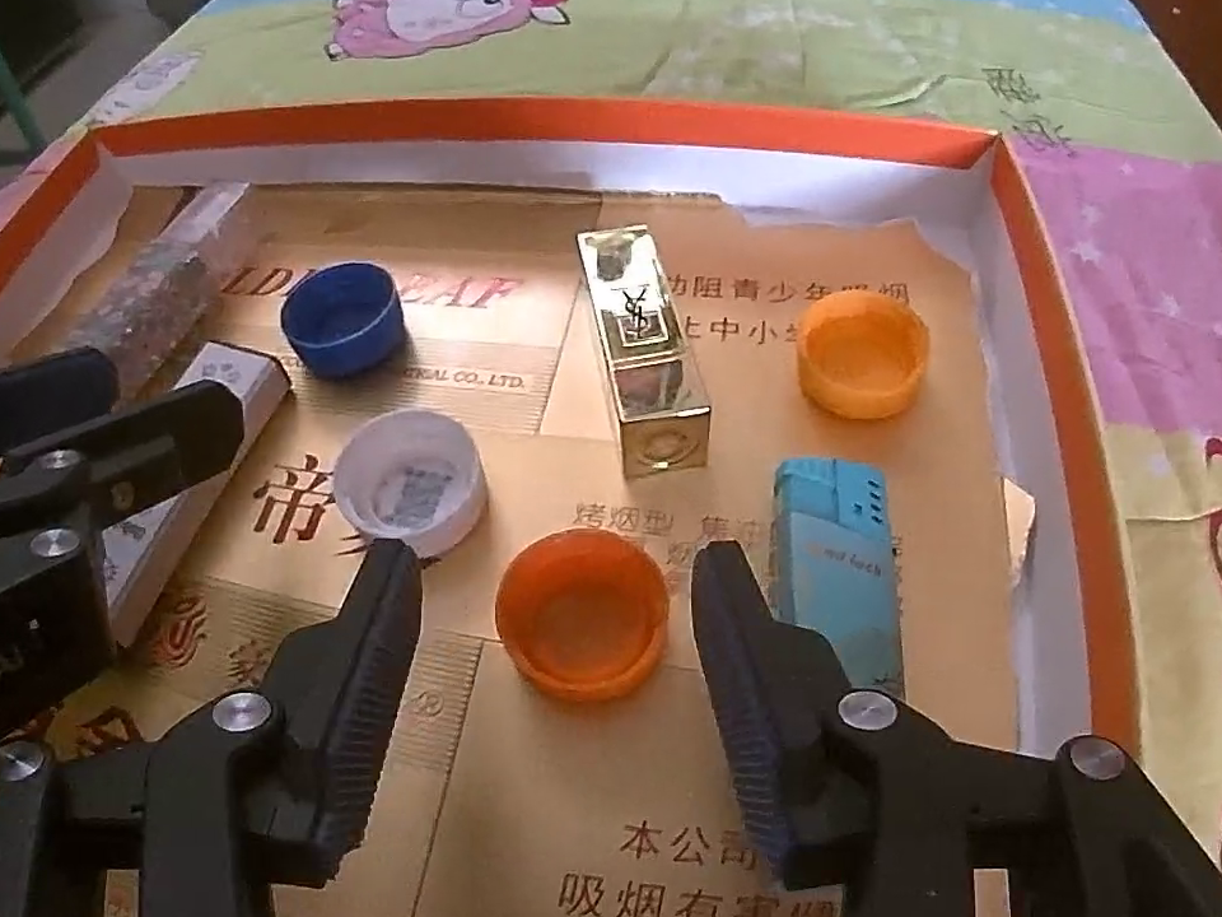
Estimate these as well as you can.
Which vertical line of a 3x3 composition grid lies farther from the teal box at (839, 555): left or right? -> Left.
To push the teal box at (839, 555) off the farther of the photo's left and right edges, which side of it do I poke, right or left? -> Right.
